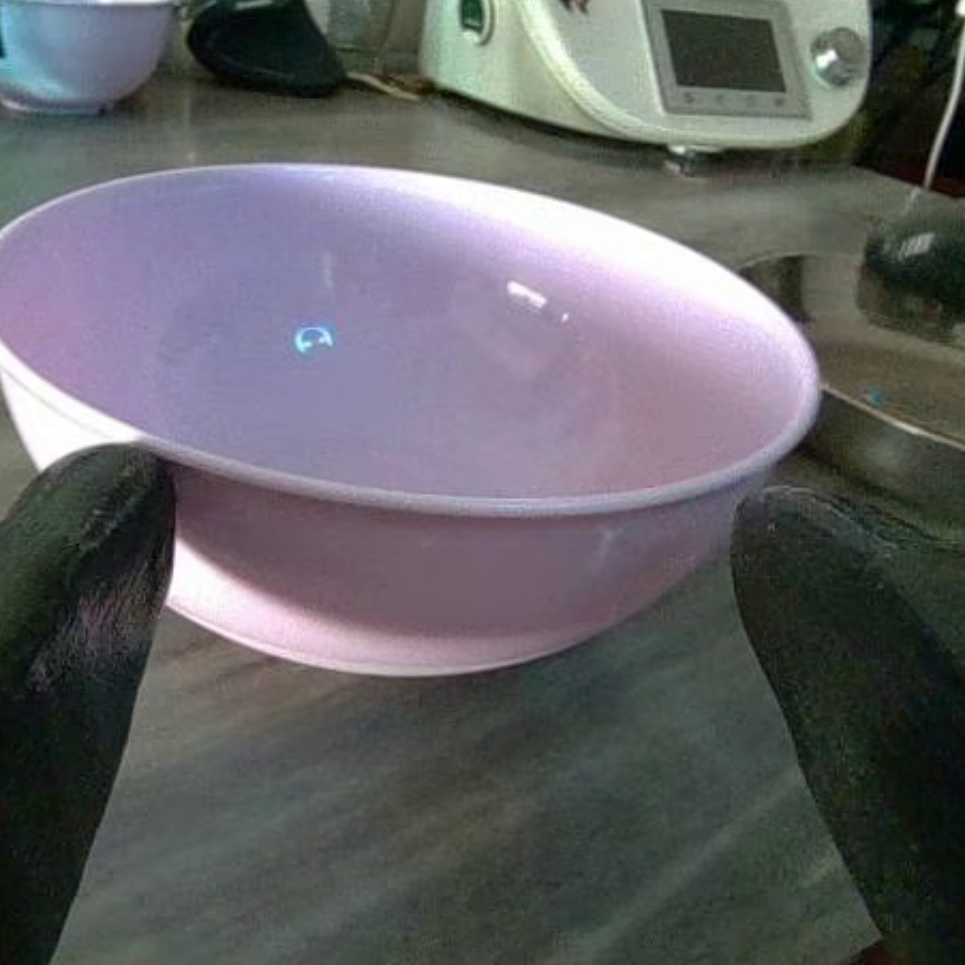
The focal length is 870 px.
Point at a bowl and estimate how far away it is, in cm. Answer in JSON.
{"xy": [456, 414], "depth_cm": 19.8}
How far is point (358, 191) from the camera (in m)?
0.205
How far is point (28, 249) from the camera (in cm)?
14.7
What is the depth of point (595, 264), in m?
0.197
